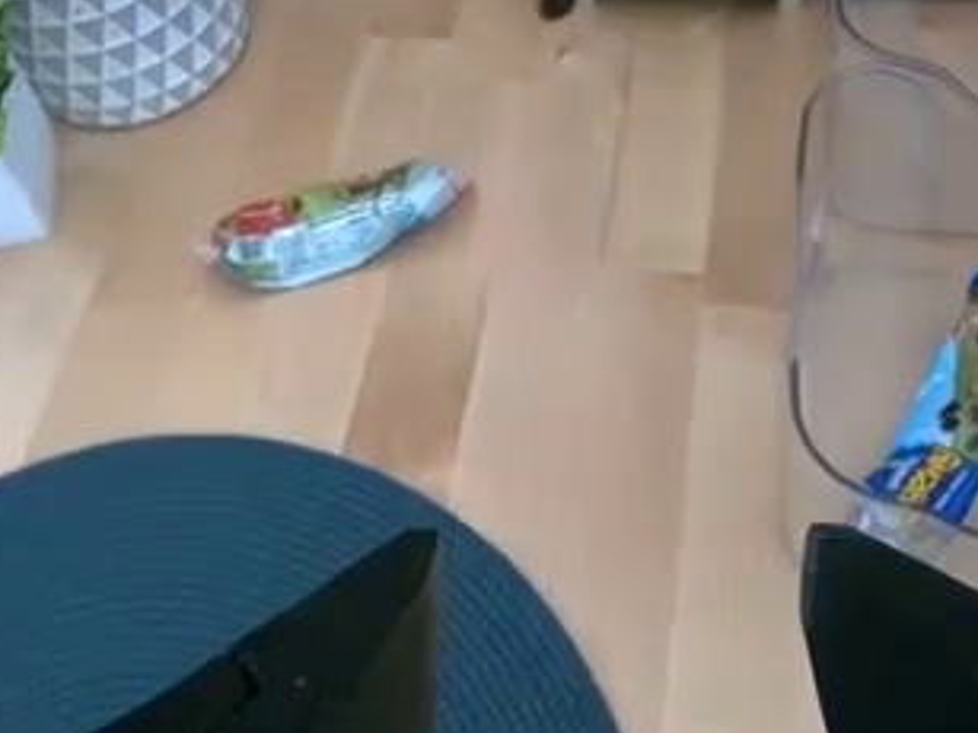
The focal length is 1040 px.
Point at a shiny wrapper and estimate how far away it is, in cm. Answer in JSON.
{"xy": [291, 240], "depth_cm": 46.4}
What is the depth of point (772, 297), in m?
0.448
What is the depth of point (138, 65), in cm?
50.6
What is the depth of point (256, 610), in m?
0.400
